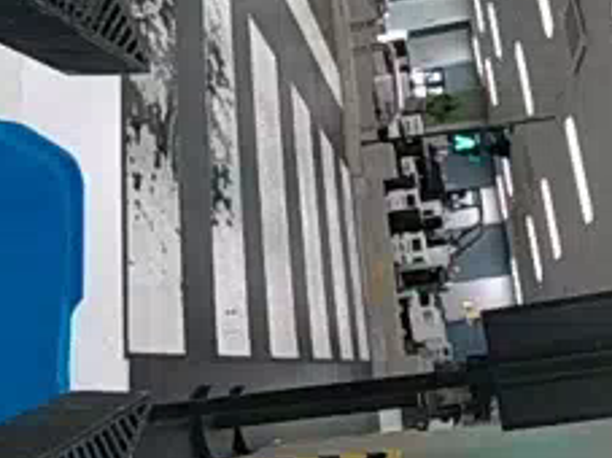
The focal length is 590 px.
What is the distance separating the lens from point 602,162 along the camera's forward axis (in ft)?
16.167

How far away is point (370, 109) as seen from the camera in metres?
7.987

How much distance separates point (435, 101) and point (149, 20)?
5947 mm

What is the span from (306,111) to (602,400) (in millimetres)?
4163

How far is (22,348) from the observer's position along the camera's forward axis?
44.9cm

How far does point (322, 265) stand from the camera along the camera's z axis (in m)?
5.010

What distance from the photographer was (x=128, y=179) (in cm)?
220.4

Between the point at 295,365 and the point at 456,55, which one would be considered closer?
the point at 295,365

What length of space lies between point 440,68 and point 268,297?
5458 mm

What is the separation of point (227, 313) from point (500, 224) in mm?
5670

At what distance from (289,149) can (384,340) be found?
339.5 cm

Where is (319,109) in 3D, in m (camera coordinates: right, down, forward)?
(0.147, -1.209, 5.914)

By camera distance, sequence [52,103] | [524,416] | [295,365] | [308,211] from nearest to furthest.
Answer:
[52,103] < [524,416] < [295,365] < [308,211]

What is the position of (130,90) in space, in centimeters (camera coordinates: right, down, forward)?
(-67.3, -53.9, 233.4)

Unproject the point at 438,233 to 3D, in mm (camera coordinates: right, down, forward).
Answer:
(1842, 56, 8007)

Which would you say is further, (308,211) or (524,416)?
(308,211)

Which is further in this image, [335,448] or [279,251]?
[279,251]

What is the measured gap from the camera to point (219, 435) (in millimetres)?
2560

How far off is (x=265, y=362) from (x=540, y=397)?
6.629 feet

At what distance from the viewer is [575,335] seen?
1523mm

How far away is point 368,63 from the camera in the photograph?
784.1cm

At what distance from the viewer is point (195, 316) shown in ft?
8.414

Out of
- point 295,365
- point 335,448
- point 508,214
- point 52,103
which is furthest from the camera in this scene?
point 508,214
